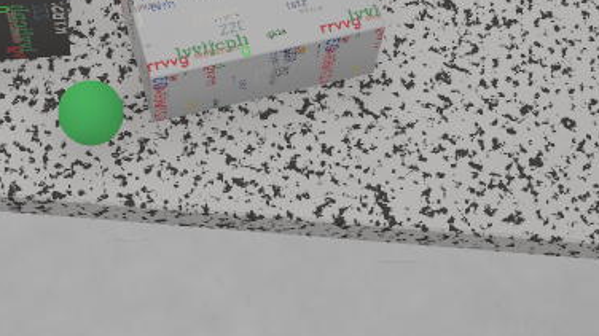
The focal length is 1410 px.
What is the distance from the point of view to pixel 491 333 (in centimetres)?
172.0

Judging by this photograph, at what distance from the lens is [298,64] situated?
92.2cm

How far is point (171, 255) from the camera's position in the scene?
173.1 centimetres

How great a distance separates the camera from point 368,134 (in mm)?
946

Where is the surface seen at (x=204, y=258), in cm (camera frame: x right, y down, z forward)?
(-11.7, 11.2, 173.2)

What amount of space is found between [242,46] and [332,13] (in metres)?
0.06

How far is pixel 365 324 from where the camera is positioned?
1.71m

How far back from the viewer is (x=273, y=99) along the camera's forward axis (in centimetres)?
95.2

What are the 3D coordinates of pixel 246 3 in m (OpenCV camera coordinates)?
(-0.034, -0.106, 0.908)

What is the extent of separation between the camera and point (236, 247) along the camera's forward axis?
1742 mm

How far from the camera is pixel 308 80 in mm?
947
